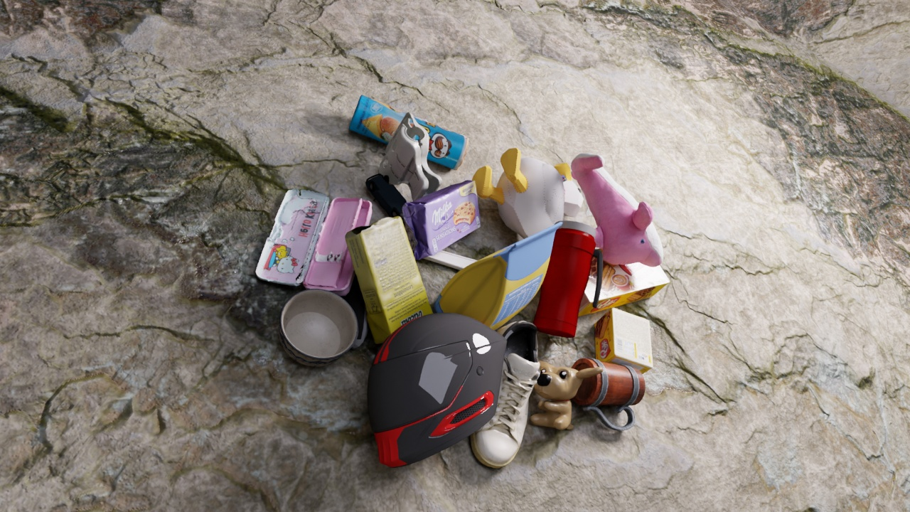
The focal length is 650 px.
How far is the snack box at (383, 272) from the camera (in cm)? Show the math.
Opposite edges: (349, 231), (386, 339)
Real span ≈ 17.9 cm
Span in the image = √((386 − 349)² + (339 − 231)²) = 114 px
Depth = focal length × real span / span in the image = 650 × 17.9 / 114 = 102.1 cm
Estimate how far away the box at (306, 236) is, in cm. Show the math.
Opposite edges: (319, 192), (291, 285)
Real span ≈ 16.0 cm
Span in the image = √((319 − 291)² + (285 − 192)²) = 97 px
Depth = focal length × real span / span in the image = 650 × 16.0 / 97 = 107.2 cm
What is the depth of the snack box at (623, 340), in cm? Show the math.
Opposite edges: (610, 308), (646, 372)
Real span ≈ 13.4 cm
Span in the image = √((646 − 610)² + (372 − 308)²) = 73 px
Depth = focal length × real span / span in the image = 650 × 13.4 / 73 = 119.3 cm
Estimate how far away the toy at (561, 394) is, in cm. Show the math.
Opposite edges: (570, 367), (560, 430)
Real span ≈ 10.4 cm
Span in the image = √((570 − 560)² + (430 − 367)²) = 64 px
Depth = focal length × real span / span in the image = 650 × 10.4 / 64 = 105.6 cm
